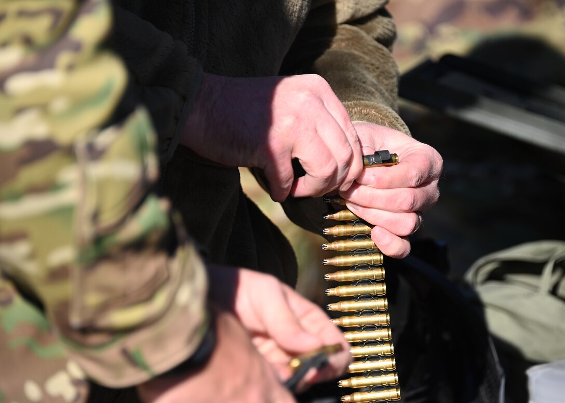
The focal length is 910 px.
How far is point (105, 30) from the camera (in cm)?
44.7
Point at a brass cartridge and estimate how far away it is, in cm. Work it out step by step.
Pixel: (358, 290)
Edges: (325, 292), (386, 288)
Apparent span = sqrt((386 - 325)^2 + (292 - 288)^2) = 61 px
Real span ≈ 4.8 cm
Distance from the camera = focal length * real span / apparent span = 910 * 4.8 / 61 = 71.6 cm
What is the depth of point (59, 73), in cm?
43.8
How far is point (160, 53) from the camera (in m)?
0.57
